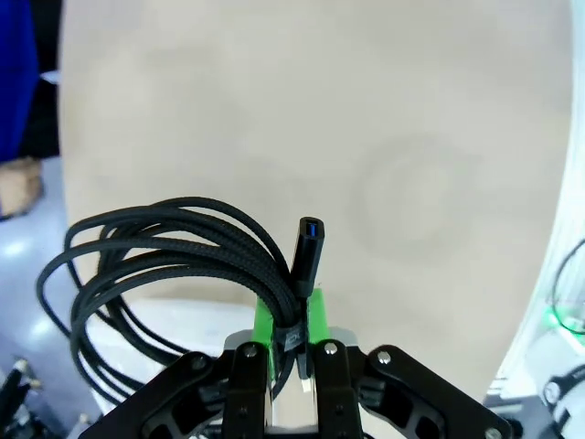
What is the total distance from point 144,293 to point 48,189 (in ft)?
4.987

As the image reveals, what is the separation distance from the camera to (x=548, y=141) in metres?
0.267

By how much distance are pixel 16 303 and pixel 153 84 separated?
8.226ft

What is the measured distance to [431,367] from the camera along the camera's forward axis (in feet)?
1.222

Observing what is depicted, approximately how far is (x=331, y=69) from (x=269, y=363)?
26.4 cm

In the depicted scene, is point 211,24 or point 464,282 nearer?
point 211,24

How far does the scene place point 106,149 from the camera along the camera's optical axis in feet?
1.102

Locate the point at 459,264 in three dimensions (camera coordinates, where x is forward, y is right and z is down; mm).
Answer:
(324, 181, 42)

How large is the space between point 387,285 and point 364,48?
0.794ft

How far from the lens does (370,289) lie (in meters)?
0.347

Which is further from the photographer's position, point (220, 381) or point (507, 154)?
point (507, 154)

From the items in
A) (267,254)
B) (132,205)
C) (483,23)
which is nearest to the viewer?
(267,254)

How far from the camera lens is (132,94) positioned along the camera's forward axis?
0.312 m

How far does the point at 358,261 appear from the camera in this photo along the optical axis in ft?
1.110

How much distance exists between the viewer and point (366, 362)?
3.97 inches

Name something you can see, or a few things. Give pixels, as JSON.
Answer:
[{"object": "coiled cable", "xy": [174, 240]}]

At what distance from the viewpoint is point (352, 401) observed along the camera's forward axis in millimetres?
80

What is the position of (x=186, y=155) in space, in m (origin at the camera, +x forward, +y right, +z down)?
(0.326, -0.109, -0.073)
